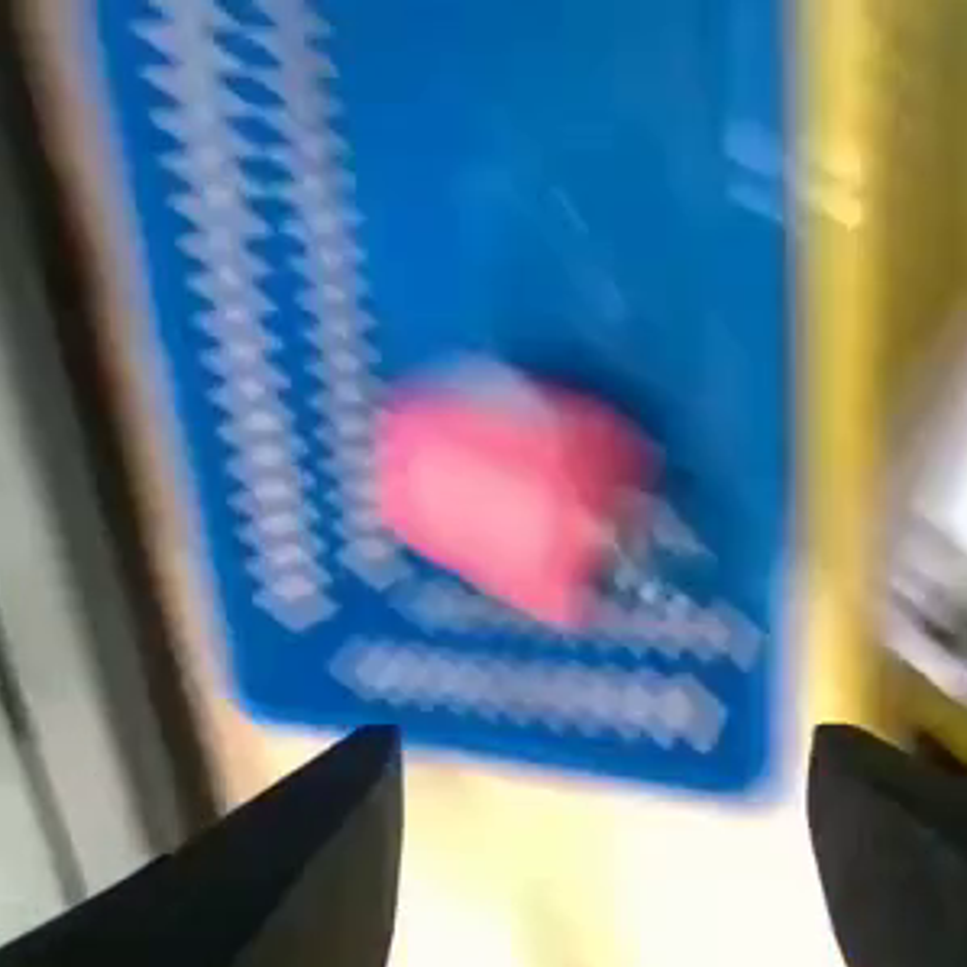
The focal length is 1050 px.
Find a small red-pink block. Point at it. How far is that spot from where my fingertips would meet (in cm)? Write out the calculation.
Where the fingertips would meet: pixel (615, 775), depth ≈ 11.0 cm
Small red-pink block: pixel (512, 486), depth ≈ 19.2 cm
Forward = object depth − fingertip depth = 19.2 − 11.0 = 8.2 cm
Right of the fingertips ≈ -1.1 cm
Down from the fingertips ≈ -3.8 cm
Total distance = √(forward² + right² + down²) = √(8.2² + (-1.1)² + (-3.8)²) = 9.1 cm
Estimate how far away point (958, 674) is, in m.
0.13
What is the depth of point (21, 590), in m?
1.81
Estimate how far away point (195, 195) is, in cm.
18.4
